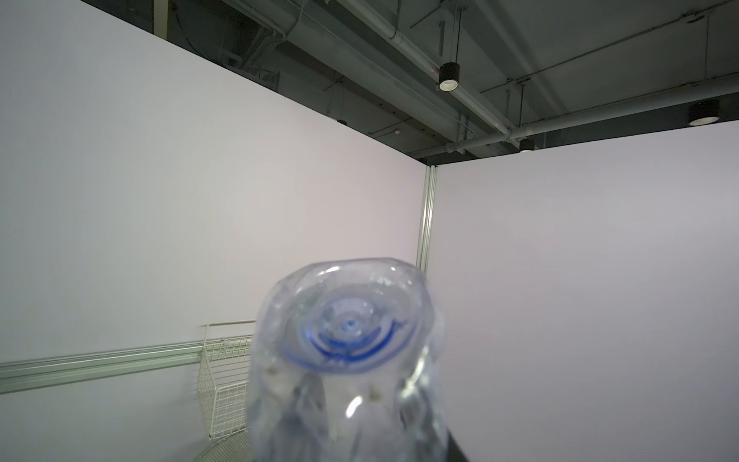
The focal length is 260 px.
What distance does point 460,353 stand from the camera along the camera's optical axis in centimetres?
85.2

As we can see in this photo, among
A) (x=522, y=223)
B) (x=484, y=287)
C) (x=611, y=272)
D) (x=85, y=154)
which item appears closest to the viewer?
(x=85, y=154)

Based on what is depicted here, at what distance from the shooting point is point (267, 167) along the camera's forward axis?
0.613 m

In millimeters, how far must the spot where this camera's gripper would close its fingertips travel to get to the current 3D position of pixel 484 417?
911

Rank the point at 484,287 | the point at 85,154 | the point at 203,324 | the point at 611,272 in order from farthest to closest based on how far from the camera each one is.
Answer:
the point at 484,287, the point at 611,272, the point at 203,324, the point at 85,154

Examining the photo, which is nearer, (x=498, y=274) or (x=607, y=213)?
(x=607, y=213)

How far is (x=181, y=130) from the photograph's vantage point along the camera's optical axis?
19.96 inches

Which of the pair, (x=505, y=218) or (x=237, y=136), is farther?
(x=505, y=218)

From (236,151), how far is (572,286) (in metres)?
0.859

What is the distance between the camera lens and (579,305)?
637 millimetres

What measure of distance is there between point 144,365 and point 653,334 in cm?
101.1

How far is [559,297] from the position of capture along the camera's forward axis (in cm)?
66.9

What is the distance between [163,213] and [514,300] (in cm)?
88.3

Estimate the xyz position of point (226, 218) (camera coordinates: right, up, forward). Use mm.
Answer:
(-295, 17, 563)

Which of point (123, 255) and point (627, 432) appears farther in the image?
point (627, 432)

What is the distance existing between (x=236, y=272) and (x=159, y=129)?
0.980 ft

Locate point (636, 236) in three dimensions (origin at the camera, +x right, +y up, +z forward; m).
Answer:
(0.609, -0.020, 0.574)

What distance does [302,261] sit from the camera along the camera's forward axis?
0.682 m

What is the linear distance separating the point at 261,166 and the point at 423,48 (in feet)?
7.845

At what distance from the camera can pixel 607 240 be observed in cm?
61.0

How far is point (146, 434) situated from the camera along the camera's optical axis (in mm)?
496

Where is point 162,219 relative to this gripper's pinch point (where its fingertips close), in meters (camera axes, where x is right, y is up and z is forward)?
(-0.380, 0.065, 0.400)

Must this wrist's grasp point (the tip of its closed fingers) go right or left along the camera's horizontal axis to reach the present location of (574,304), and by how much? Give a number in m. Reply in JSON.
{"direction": "right", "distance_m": 0.527}

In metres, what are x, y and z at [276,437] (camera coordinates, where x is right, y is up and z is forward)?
(-0.036, -0.083, 0.109)

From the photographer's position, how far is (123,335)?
46.9cm

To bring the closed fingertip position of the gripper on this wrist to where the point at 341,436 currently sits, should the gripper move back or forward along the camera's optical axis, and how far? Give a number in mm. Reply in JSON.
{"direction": "back", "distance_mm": 32}

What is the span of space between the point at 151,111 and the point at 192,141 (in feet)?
0.247
